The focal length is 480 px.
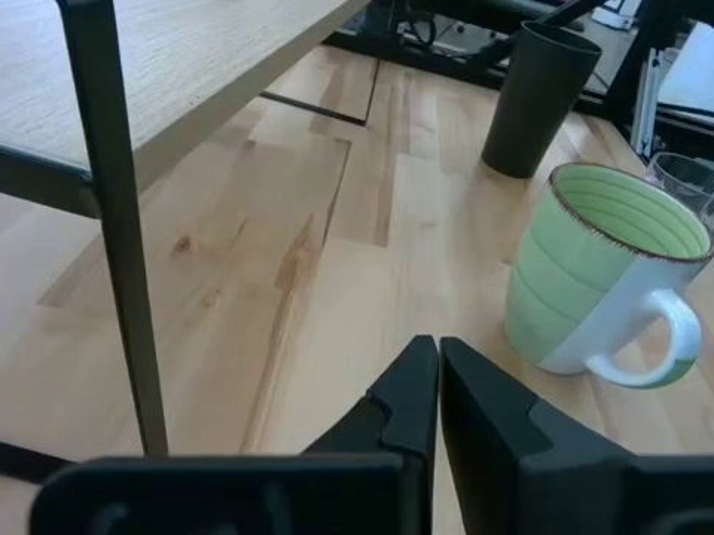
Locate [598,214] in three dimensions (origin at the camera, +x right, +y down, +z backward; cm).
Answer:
(13.5, -3.0, -25.9)

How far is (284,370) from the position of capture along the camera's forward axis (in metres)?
0.223

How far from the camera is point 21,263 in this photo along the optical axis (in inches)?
10.01

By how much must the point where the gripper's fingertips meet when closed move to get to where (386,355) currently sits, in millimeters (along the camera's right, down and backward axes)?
(-4, 24, -132)

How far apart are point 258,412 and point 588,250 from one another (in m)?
0.163

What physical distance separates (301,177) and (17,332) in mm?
190

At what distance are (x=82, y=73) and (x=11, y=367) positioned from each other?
17.1cm

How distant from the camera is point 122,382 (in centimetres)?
21.2

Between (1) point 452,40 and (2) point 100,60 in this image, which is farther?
(1) point 452,40

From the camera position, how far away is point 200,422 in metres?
0.201

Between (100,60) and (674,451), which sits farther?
(674,451)

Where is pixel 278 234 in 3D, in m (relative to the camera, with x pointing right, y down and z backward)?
(-0.046, -0.020, -0.292)

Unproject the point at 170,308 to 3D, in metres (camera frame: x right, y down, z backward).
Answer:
(-0.091, 0.020, -0.244)

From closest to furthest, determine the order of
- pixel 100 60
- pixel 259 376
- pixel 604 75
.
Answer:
pixel 100 60, pixel 259 376, pixel 604 75

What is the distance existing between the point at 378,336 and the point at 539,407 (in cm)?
17.7

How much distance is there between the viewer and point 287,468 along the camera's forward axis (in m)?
0.035

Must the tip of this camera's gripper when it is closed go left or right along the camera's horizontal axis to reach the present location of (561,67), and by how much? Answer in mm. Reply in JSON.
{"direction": "right", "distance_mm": 160}

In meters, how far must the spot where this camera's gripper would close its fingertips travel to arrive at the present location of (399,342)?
0.141

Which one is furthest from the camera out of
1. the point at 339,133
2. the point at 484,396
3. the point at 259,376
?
the point at 339,133

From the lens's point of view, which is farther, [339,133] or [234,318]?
[339,133]

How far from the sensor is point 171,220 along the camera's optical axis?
0.296m

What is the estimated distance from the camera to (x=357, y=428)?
0.213 feet

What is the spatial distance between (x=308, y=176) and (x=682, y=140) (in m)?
0.643

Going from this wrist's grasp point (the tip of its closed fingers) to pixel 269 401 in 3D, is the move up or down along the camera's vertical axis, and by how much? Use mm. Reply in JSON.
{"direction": "down", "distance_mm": 38}

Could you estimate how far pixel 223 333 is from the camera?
0.232 m

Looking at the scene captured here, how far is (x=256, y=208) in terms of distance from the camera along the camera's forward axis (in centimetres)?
31.5

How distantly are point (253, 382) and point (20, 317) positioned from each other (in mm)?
113
